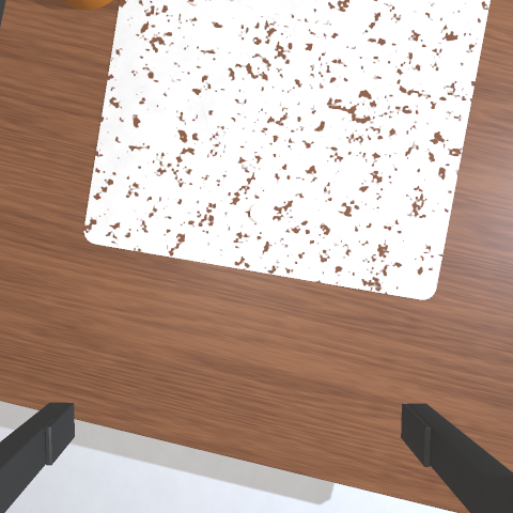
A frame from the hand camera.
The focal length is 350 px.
How do I get my jaws over to point column 452, row 276? Need all three directions. In metres, please.
0.243 right, 0.015 up, 0.281 forward
Fingertips to point column 222, row 99: how far? In metres, please.
0.358
Should the end effector go left or right so it's aligned with point column 345, row 388?
right
